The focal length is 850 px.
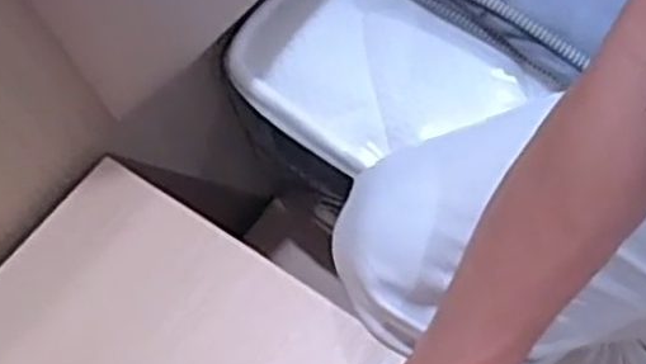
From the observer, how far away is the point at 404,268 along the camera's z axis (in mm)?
502

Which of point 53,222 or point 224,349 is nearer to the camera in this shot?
point 224,349

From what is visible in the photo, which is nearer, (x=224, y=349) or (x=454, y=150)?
(x=454, y=150)

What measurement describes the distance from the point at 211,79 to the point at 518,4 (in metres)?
0.260

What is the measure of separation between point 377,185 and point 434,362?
13.6cm

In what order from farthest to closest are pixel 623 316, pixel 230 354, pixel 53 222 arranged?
pixel 53 222 > pixel 230 354 > pixel 623 316

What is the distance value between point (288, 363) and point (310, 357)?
0.014 m

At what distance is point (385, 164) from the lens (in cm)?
55.0

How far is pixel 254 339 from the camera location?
1.850 ft

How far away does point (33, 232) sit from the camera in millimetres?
625

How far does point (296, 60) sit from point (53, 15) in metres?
0.187

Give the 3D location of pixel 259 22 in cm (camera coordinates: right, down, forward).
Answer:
(-4.7, -12.5, 68.1)

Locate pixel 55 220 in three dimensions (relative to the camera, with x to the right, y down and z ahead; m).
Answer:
(-0.179, 0.026, 0.628)

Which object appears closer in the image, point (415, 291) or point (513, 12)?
point (415, 291)

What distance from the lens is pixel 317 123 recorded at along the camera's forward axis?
2.098 ft

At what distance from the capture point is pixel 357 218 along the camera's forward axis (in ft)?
1.768

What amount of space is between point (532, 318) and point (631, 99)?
0.124m

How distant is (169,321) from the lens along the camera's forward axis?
58.4cm

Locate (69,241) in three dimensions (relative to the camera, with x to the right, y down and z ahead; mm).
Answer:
(-167, 40, 618)

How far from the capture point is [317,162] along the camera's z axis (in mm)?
649

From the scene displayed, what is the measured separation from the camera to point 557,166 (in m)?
0.358

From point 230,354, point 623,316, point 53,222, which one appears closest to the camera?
point 623,316

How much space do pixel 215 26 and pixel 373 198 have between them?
0.602 feet
